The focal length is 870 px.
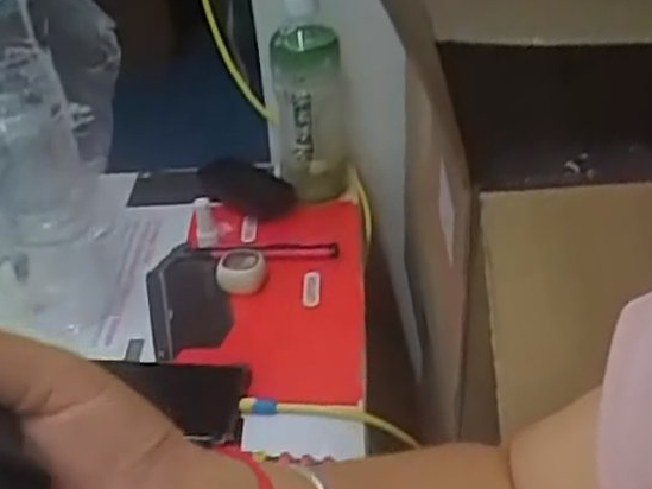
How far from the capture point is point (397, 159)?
3.217 ft

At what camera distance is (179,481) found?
251 millimetres

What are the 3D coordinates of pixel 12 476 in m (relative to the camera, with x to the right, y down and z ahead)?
(-0.072, 0.054, 0.200)

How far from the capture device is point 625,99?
34.89 inches

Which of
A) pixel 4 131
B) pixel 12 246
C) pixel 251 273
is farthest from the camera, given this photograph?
pixel 251 273

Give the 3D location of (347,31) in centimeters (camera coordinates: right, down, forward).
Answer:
(2.1, -20.5, 84.0)

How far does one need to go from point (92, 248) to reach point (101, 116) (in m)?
0.105

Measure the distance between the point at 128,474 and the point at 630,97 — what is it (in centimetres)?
77.2

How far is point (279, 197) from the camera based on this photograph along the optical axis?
84.2 cm

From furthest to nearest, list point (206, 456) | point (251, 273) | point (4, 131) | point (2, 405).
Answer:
point (251, 273) → point (4, 131) → point (206, 456) → point (2, 405)

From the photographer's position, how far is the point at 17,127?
0.599 metres

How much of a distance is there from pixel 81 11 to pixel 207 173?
32.4cm

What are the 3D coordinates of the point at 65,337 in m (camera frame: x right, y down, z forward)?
(-0.215, 0.077, 0.717)

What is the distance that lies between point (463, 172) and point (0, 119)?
31.9cm

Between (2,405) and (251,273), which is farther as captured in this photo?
(251,273)

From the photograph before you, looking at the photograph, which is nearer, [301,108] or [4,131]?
[4,131]

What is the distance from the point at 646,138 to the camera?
0.907 metres

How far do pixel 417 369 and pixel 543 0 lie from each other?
51.5cm

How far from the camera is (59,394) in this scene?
0.235 metres

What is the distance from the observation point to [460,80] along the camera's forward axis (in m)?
0.700

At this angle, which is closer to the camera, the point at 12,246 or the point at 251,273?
the point at 12,246

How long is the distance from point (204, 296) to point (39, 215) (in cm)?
16.0

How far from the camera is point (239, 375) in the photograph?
65.4 centimetres
